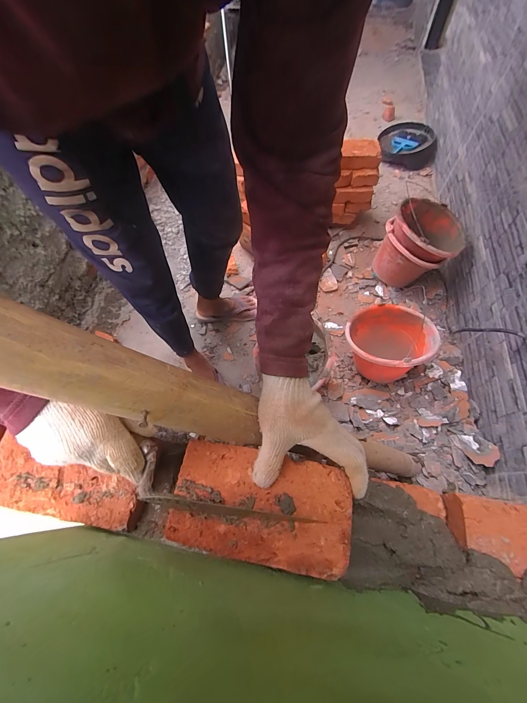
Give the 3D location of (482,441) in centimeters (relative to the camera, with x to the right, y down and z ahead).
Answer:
(57.8, 23.6, 74.2)

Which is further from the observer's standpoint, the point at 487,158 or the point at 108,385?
the point at 487,158

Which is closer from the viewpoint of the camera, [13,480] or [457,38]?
[13,480]

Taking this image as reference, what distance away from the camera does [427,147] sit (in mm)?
1430

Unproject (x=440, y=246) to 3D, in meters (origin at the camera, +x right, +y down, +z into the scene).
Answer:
(0.566, -0.337, 0.901)

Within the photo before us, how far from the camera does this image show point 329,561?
0.920ft

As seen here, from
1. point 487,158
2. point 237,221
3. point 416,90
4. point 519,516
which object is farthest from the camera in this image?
point 416,90

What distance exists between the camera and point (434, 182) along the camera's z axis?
4.480 ft

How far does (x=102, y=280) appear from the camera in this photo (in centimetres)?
113.4

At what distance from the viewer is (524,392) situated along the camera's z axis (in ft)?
2.206

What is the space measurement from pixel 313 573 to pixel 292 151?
1.319 feet

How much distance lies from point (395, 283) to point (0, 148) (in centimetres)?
112.6

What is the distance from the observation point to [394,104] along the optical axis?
174.3 centimetres

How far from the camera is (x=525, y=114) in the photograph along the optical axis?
80.2 cm

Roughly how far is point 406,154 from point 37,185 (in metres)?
1.686

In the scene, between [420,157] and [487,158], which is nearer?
[487,158]

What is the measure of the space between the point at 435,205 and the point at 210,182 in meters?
0.851

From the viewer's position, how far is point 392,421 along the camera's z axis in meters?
0.849

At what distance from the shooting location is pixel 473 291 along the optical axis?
3.068 ft

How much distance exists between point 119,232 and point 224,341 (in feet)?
1.910

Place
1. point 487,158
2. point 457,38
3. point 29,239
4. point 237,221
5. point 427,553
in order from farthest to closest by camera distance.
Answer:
point 457,38 → point 487,158 → point 29,239 → point 237,221 → point 427,553

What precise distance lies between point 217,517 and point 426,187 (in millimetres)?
1726

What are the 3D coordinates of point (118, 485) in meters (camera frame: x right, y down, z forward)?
(-0.167, 0.154, 0.323)
